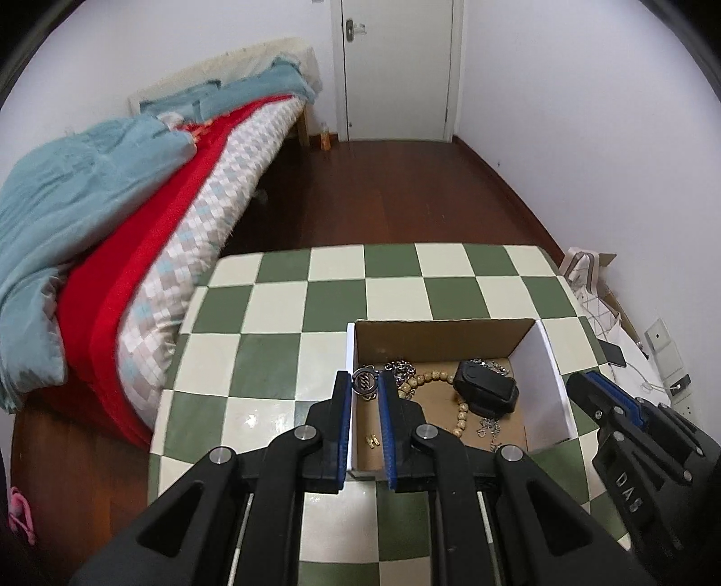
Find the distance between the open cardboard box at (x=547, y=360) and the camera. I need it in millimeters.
200 millimeters from the camera.

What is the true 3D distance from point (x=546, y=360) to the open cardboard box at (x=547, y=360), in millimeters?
Approximately 1 millimeter.

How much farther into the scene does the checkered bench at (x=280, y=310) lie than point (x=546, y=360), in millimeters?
Roughly 120 millimeters.

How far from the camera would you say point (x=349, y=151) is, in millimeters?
Roughly 1741 millimeters.

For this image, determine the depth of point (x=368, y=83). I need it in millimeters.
Roughly 1521 millimeters.

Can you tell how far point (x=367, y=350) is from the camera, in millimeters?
It's roughly 255 millimeters from the lens.

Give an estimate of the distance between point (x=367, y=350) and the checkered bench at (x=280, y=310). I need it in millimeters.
The distance is about 127 millimeters.

